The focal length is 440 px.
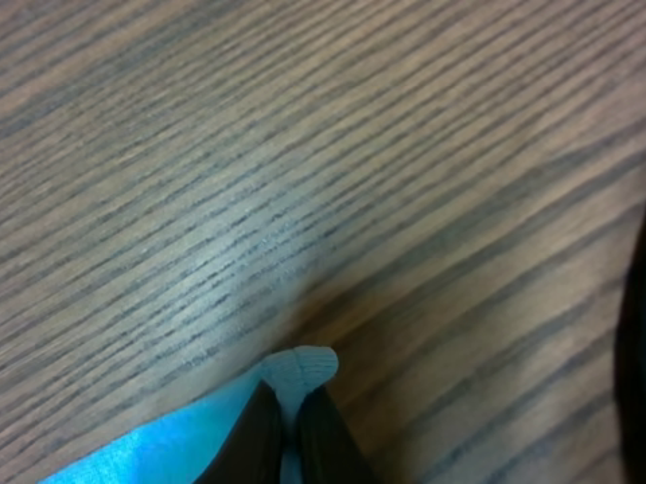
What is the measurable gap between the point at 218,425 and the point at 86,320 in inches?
1.57

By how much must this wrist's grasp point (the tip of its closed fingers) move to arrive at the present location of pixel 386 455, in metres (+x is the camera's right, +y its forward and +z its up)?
(0.022, 0.003, -0.013)

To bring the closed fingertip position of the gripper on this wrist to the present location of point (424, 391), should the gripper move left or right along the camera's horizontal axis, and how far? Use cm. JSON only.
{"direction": "right", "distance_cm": 3.0}

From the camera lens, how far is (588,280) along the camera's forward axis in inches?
4.13

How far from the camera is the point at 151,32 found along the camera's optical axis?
0.111 meters

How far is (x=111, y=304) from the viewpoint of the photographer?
0.329 ft

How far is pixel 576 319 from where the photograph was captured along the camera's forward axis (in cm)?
10.3

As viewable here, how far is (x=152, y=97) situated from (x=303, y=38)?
4.2 centimetres

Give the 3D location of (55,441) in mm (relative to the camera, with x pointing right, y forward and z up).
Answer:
(-62, 95, -46)

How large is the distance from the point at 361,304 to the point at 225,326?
0.105ft

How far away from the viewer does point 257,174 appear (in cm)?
10.6

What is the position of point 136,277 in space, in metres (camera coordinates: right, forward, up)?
(-0.045, 0.102, -0.009)

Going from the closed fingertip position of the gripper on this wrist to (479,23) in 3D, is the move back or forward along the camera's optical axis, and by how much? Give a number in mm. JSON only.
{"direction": "forward", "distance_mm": 19}

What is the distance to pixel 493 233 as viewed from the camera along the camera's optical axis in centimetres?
10.6

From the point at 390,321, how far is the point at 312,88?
0.199 feet

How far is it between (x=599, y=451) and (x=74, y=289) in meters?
0.125

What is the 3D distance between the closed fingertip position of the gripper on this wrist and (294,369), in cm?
0.7

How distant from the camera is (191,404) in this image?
98 millimetres

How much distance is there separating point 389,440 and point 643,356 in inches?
2.24

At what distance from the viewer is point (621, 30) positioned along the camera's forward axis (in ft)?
0.376

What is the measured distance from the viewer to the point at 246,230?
0.104 meters

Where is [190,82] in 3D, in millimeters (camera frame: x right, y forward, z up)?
(-34, 109, 41)
